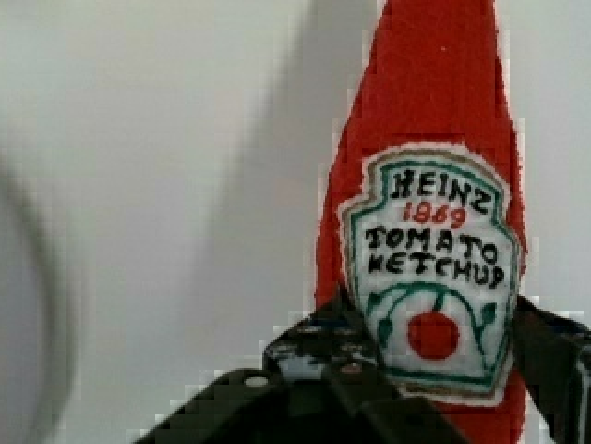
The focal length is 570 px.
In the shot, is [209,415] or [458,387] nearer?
[209,415]

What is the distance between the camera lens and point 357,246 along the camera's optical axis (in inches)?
6.06

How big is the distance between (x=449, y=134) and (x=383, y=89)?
2.2 cm

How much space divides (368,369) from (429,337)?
42 mm

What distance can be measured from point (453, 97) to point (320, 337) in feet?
0.25

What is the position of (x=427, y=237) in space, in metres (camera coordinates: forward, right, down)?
(0.151, 0.035, 0.004)

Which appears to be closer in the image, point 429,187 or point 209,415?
point 209,415

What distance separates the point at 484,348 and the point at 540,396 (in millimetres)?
17

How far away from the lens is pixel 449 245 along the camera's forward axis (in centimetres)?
15.1

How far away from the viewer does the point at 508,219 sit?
0.15 meters

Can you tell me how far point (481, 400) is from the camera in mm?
148

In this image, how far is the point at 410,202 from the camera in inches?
6.01

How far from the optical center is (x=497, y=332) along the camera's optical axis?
149 mm

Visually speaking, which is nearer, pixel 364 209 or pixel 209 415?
pixel 209 415

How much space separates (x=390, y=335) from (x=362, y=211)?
0.111 feet

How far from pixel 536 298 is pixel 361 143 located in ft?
0.38

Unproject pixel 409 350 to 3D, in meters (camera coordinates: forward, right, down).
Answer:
(0.149, 0.030, 0.034)

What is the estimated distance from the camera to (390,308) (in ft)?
0.49

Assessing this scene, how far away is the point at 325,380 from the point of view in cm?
11.0

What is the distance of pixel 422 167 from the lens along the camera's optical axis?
6.05 inches

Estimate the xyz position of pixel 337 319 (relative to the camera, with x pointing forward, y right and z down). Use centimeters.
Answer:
(14.1, 1.0, 2.4)
